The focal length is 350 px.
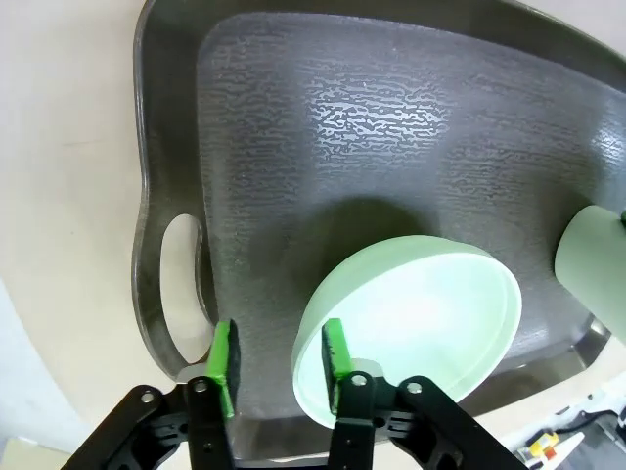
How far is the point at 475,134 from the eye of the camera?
0.528ft

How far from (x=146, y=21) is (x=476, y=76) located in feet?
0.482

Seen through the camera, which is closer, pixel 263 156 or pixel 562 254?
pixel 263 156

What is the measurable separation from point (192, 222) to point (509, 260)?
192 mm

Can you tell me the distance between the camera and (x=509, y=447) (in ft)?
2.523

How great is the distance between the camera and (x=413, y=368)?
7.36 inches

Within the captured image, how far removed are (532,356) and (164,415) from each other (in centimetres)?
31.4

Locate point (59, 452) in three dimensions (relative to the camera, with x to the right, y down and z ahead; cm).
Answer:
(-158.2, 135.0, 159.3)

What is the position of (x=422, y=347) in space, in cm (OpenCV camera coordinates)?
(6.6, 5.9, 18.7)

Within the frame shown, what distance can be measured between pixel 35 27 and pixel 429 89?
0.186 metres

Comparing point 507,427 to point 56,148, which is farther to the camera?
point 507,427

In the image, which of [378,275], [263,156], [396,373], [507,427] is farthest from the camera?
[507,427]

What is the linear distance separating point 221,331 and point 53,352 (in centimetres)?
15.2

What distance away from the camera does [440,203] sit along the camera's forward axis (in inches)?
6.94

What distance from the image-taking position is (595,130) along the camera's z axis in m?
0.170

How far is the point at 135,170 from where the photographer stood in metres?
0.147

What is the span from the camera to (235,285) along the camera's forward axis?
179 millimetres

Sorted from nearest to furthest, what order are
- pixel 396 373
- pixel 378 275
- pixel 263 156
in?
pixel 378 275 → pixel 263 156 → pixel 396 373

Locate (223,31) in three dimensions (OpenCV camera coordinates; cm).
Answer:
(-3.3, -8.5, 12.3)

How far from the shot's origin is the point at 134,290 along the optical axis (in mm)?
134

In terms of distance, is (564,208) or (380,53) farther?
(564,208)

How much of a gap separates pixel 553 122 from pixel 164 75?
0.202m

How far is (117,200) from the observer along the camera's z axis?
15.2 cm
